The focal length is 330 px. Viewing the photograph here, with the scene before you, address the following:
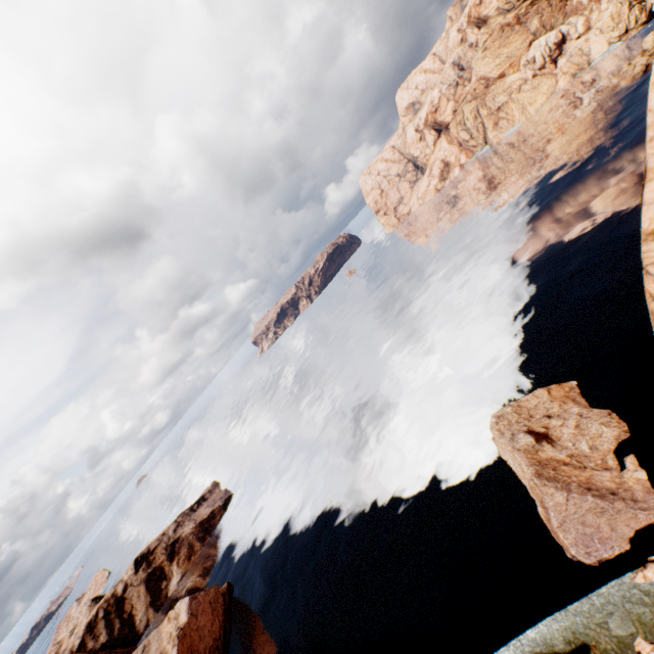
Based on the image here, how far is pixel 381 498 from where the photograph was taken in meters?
38.3

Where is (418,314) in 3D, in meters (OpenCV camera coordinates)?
(18.30, -2.56, 65.44)

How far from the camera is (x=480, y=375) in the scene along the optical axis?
39.2 metres

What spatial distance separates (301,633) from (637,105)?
89.0 m

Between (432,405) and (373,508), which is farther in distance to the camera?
(432,405)

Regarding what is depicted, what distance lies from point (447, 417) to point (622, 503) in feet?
62.0

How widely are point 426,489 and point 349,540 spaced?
37.7 ft

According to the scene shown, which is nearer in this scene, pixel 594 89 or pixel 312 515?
pixel 312 515

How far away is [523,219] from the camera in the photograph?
57.8 metres

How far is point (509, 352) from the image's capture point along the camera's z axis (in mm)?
38125

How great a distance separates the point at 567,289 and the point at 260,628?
54.2 meters

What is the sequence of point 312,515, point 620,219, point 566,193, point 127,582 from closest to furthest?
point 620,219, point 312,515, point 566,193, point 127,582

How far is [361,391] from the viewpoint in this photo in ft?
203

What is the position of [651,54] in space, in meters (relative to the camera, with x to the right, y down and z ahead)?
(62.01, -52.05, 62.50)

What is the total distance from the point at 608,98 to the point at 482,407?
236 ft

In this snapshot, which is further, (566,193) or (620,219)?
(566,193)

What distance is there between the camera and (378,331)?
7631 cm

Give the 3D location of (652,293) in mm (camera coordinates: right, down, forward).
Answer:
(23281, -2376, 23391)

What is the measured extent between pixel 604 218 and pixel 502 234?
64.9 feet

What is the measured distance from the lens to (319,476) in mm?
52719

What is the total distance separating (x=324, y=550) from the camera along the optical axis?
131 feet

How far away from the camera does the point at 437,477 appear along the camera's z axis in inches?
1332

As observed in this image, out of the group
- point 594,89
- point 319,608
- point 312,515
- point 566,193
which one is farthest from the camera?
point 594,89
